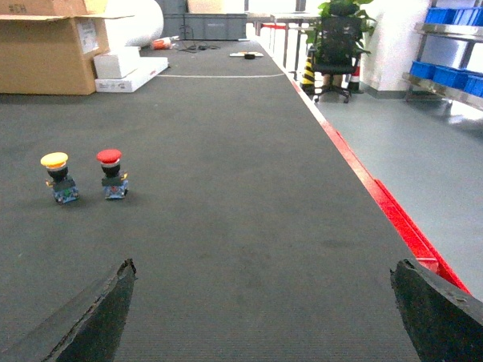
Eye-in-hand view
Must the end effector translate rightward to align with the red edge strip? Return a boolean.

true

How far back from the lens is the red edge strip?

That's 44 cm.

